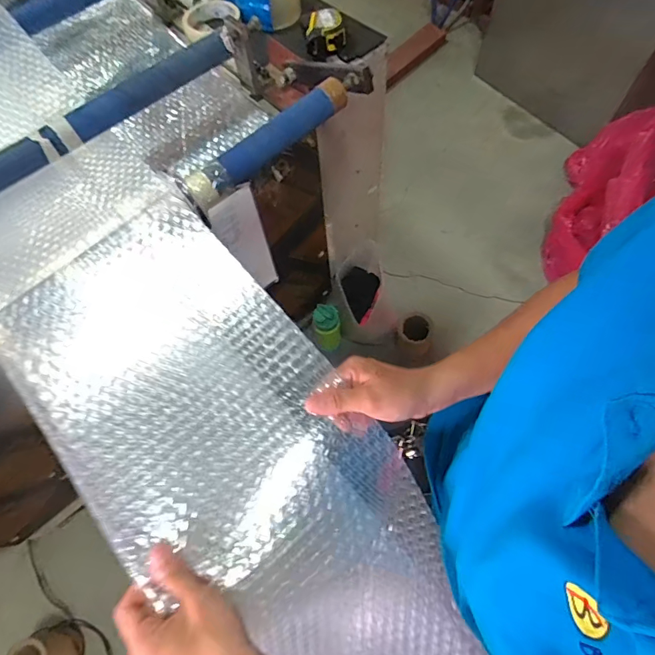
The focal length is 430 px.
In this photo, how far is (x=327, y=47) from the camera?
66.3 cm

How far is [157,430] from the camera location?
1.198 ft

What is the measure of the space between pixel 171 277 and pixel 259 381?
0.14 metres

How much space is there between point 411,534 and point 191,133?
0.59 meters

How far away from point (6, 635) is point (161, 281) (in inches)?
45.99

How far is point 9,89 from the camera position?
570mm

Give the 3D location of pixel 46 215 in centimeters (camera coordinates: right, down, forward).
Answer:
(-35.0, -14.0, 53.3)

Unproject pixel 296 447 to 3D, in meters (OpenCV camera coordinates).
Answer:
(-0.027, 0.104, 0.370)

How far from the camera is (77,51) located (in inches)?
28.35

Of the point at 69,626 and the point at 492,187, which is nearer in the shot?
the point at 69,626

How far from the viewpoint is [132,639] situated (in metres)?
0.30

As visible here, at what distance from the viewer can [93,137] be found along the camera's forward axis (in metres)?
0.53

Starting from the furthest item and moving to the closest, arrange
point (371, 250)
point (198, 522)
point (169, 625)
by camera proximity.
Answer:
point (371, 250)
point (198, 522)
point (169, 625)

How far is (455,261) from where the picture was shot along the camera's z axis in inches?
53.74

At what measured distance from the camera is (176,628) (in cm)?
30.0

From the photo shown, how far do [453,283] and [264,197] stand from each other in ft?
2.70

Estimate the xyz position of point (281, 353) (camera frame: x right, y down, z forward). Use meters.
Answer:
(-0.042, 0.023, 0.391)

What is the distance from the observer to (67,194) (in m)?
0.53

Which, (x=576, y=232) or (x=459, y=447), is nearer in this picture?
(x=459, y=447)

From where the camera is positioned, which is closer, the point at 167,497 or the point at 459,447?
the point at 167,497

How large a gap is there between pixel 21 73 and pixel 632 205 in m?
1.49

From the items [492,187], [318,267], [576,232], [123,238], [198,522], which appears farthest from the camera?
[492,187]

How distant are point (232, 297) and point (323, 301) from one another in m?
0.74
